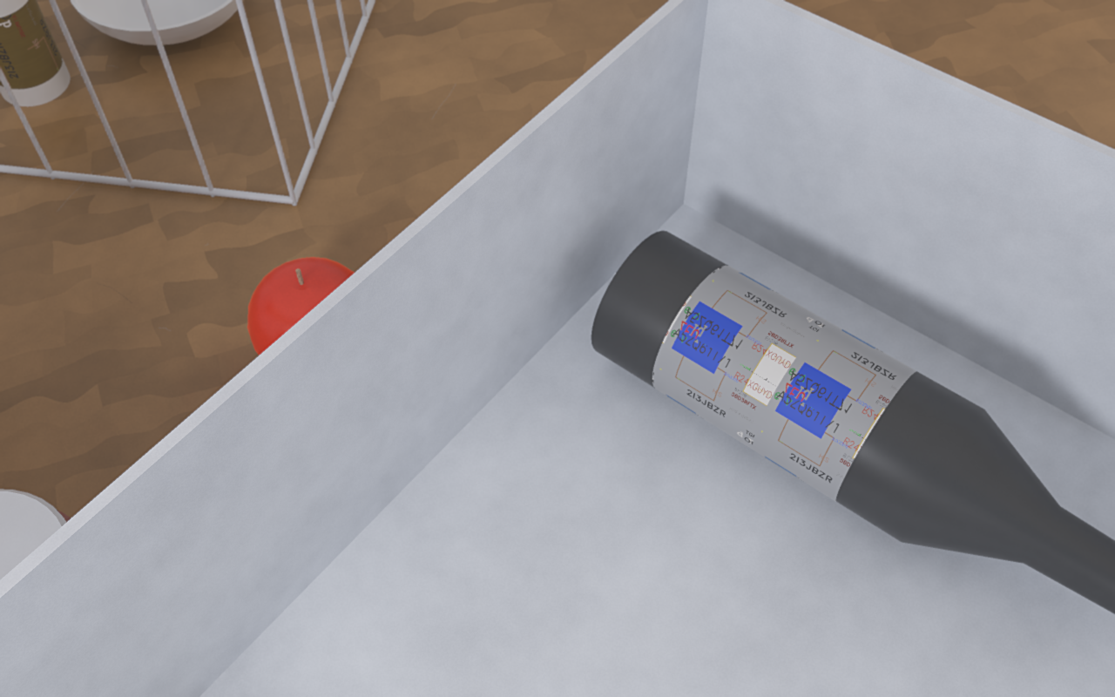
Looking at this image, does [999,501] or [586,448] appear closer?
[999,501]

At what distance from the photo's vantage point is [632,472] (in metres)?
0.60

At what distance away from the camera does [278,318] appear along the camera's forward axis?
1.949ft

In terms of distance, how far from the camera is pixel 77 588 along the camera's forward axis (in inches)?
16.32

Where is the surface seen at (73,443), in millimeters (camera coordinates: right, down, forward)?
(-261, 51, 617)

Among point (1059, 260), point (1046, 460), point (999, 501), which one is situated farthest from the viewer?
point (1046, 460)

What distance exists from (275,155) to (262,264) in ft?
0.30

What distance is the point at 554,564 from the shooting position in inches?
22.48

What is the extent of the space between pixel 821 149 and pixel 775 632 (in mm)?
253

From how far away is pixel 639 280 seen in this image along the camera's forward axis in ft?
1.92

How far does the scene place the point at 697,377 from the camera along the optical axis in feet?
1.88

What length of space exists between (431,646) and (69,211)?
0.38m

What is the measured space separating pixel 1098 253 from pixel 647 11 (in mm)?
401

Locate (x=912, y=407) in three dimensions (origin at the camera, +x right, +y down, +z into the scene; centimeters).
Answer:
(16.6, 2.7, 53.4)

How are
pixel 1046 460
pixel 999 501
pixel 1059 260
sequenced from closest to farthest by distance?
pixel 999 501 < pixel 1059 260 < pixel 1046 460

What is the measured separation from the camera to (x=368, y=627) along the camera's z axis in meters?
0.55

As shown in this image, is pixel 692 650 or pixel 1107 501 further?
pixel 1107 501

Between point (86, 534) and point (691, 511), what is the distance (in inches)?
11.78

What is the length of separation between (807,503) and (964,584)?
3.34 inches

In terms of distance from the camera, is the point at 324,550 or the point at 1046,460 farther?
the point at 1046,460

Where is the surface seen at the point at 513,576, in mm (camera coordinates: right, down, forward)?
(-22, 113, 567)

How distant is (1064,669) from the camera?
0.54 metres

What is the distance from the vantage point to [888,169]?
1.932 feet
